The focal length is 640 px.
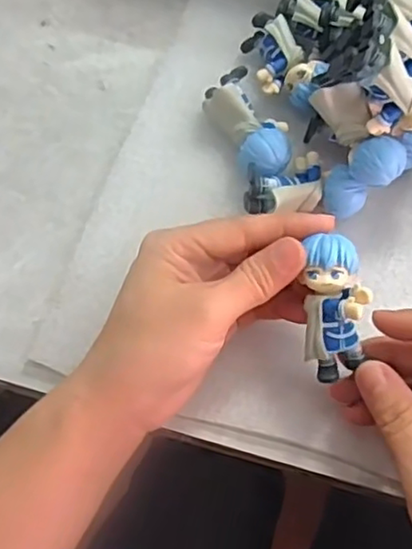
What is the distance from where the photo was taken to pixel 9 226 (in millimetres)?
345

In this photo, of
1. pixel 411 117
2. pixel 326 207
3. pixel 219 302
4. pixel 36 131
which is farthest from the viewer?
pixel 36 131

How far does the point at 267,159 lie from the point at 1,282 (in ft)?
0.503

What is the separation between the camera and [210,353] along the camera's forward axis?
26.7 cm

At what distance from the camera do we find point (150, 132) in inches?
14.10

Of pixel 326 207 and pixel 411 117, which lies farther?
pixel 326 207

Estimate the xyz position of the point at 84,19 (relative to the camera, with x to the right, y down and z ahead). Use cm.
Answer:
(-7.8, -16.4, 39.8)

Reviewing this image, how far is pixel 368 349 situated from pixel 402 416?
3.7cm

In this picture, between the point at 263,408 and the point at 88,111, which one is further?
the point at 88,111

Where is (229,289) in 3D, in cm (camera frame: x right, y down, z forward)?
(1.0, 0.6, 26.6)

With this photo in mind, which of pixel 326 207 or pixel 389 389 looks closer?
pixel 389 389

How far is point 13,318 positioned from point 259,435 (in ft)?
0.442

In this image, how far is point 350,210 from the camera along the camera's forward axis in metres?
0.330

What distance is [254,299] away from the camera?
0.899 ft

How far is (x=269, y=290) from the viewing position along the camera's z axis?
0.903 feet

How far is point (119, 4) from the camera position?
0.405 m

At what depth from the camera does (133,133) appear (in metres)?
0.356

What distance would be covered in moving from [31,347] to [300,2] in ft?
0.795

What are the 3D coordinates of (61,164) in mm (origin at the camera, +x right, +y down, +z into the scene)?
(-82, -63, 359)

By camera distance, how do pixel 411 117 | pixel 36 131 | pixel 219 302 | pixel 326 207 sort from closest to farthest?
1. pixel 219 302
2. pixel 411 117
3. pixel 326 207
4. pixel 36 131

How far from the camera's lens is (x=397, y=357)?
29.0 centimetres

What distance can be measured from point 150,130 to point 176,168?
2.9 centimetres

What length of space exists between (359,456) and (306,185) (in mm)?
134
